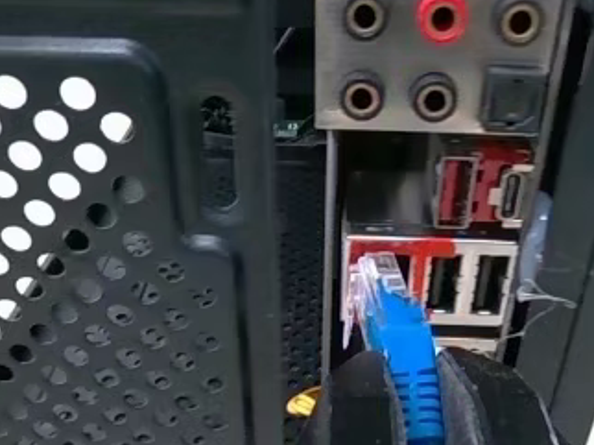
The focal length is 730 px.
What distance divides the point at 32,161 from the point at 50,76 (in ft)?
0.054

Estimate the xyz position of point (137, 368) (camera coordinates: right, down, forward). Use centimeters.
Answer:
(-3.3, 3.0, 15.1)

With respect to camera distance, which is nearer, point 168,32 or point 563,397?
point 168,32

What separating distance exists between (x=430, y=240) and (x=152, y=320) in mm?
57

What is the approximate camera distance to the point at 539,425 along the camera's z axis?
0.068 m

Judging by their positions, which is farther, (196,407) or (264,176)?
(196,407)

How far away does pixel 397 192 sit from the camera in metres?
0.143

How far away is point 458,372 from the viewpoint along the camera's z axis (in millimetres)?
81

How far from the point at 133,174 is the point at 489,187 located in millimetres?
63

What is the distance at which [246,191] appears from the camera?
0.132m

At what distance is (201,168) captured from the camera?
131 mm

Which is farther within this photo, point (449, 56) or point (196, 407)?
point (196, 407)

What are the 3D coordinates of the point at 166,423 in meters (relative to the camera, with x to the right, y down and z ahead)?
(-0.029, 0.045, 0.159)

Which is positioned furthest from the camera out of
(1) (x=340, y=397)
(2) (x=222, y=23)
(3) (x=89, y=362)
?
(3) (x=89, y=362)

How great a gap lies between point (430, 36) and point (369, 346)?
5.0 centimetres

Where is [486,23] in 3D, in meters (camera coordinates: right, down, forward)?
(0.030, -0.031, 0.118)

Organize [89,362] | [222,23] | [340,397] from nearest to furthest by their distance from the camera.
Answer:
[340,397], [222,23], [89,362]

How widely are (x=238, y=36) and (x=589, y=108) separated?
58 mm

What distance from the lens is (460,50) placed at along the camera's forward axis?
0.394 feet

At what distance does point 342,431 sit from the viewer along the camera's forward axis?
0.071 metres

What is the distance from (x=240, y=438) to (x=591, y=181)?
0.299ft

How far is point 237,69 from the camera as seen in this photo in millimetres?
120

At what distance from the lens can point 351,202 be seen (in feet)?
0.467
